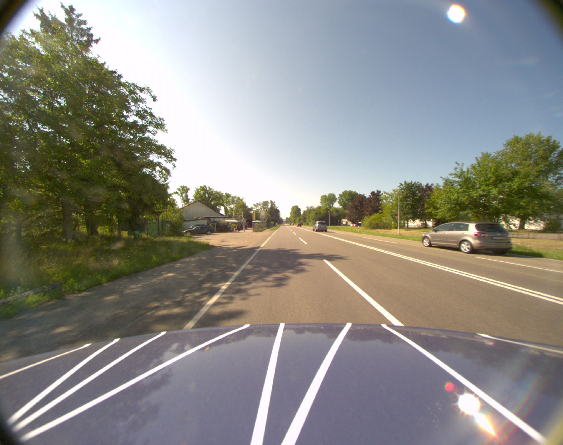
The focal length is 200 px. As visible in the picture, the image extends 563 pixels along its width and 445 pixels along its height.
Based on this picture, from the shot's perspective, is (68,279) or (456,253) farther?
(456,253)

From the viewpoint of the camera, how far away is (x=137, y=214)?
47.7ft

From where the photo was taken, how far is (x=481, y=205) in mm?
20927

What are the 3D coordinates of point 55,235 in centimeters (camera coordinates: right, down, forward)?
(-1354, 66, 1179)

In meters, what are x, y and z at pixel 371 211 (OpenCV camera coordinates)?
(23.11, -3.52, 51.24)

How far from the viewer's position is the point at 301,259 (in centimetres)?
893

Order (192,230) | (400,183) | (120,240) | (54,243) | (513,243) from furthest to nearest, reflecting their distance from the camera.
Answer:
1. (400,183)
2. (192,230)
3. (120,240)
4. (54,243)
5. (513,243)

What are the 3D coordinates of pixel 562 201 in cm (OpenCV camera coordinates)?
(4819, -407, 3404)

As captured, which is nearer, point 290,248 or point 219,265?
point 219,265

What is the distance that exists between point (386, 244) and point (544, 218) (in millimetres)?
43608

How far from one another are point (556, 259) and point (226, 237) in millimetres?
26114

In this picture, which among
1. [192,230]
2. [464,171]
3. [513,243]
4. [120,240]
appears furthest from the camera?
[192,230]

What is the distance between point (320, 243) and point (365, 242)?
3645 mm

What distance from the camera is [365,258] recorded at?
8713mm

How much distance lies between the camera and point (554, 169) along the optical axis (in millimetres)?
32161

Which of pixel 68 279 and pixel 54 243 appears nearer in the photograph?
pixel 68 279

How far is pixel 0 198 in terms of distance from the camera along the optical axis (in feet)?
24.5

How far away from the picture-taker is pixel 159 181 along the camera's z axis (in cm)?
1489

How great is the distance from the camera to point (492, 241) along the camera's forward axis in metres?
8.35

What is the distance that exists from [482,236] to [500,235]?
0.79 m

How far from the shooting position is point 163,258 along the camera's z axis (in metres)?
9.24

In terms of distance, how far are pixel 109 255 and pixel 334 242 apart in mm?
13676

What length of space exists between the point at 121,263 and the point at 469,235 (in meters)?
15.3
